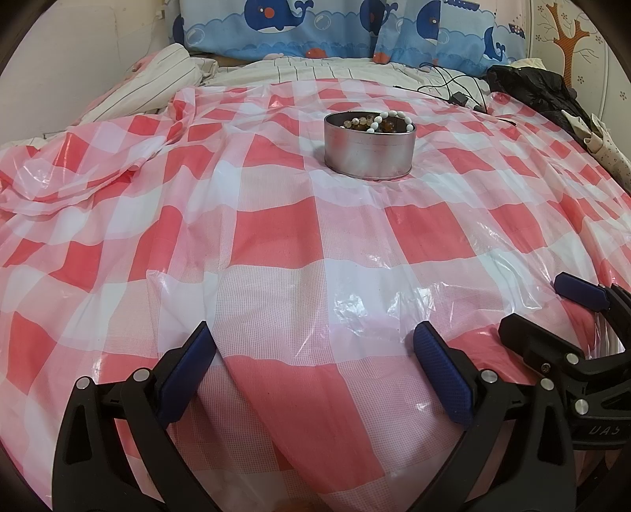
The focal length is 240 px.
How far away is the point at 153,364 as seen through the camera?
9.4cm

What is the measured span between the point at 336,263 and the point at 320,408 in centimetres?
7.7

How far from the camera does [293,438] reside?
0.073 metres

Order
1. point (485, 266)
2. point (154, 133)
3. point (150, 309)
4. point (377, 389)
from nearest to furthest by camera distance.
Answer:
1. point (377, 389)
2. point (150, 309)
3. point (485, 266)
4. point (154, 133)

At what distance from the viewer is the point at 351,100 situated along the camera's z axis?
40.9 cm

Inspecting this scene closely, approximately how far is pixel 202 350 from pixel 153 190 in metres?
0.178

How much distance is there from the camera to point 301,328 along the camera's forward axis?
108 millimetres

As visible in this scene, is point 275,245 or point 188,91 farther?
point 188,91

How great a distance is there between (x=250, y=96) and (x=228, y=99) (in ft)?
0.160

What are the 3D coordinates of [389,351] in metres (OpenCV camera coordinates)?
(0.035, 0.044, 0.104)

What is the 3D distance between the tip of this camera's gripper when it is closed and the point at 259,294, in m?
0.033

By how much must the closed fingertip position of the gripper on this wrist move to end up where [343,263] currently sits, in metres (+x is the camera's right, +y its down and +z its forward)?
(0.017, -0.031, 0.004)

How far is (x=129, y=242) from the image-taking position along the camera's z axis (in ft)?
0.509

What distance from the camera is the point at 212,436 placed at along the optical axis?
74mm

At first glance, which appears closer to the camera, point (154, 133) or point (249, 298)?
point (249, 298)

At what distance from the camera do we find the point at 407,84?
0.579m

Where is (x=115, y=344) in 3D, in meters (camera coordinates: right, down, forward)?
(-0.113, 0.051, 0.098)

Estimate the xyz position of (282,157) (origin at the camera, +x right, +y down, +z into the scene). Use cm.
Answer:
(-3.0, -9.5, 22.1)

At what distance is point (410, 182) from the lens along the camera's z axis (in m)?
0.206

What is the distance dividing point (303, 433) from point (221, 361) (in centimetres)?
4.8

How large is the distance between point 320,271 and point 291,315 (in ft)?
0.098

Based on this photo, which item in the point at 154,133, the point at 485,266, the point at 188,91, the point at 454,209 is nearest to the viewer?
the point at 485,266

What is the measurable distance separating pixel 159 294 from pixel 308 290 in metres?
0.087

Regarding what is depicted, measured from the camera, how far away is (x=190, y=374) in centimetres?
8.0

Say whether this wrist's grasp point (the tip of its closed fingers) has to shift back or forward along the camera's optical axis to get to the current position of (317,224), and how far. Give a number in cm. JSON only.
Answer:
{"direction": "forward", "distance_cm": 2.5}

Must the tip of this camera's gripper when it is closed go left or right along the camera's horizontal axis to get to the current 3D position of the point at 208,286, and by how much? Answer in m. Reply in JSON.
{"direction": "left", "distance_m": 0.057}

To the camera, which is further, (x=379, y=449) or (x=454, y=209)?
(x=454, y=209)
